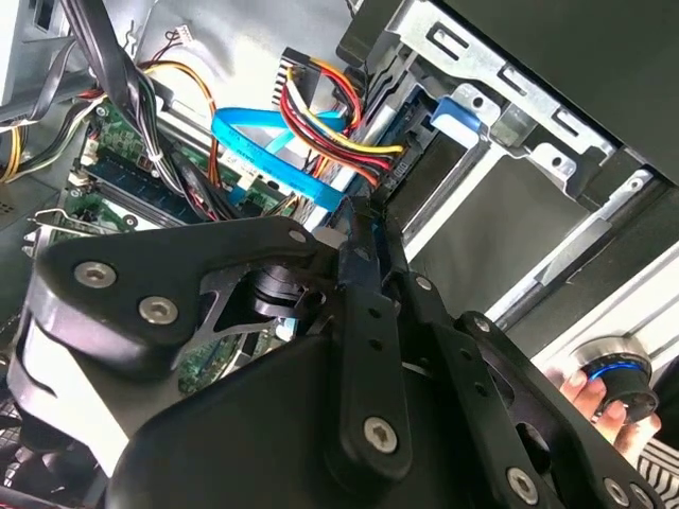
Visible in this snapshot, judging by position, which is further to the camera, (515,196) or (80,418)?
(515,196)

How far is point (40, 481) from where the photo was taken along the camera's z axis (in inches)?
11.62

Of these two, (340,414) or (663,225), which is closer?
(340,414)

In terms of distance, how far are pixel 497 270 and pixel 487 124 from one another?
0.10m

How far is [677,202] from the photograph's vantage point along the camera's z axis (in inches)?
5.26

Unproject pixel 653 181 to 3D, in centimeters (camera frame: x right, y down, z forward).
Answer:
(10.3, -2.3, 13.6)

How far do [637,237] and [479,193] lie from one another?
141mm

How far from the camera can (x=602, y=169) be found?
135mm

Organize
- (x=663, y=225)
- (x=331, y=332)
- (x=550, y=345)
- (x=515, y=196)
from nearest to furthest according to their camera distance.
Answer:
(x=331, y=332), (x=663, y=225), (x=550, y=345), (x=515, y=196)

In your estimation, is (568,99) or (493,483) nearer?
(493,483)

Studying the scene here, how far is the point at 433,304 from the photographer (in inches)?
4.58

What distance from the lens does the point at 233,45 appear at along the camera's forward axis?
275mm

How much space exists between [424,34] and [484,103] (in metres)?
0.03

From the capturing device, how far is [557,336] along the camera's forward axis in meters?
0.17

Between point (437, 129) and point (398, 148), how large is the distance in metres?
0.01

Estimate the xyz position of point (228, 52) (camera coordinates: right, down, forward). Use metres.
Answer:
(-0.072, -0.133, 0.277)

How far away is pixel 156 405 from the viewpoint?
0.07 m

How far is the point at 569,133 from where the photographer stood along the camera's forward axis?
13.0cm

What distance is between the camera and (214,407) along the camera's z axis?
2.45 inches

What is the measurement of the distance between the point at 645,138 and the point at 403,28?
0.08 m

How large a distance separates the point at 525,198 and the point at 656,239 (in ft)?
0.28

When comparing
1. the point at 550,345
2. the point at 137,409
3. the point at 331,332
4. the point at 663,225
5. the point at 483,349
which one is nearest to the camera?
the point at 137,409

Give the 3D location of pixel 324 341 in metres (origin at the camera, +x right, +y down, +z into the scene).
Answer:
(-0.003, 0.018, 0.085)
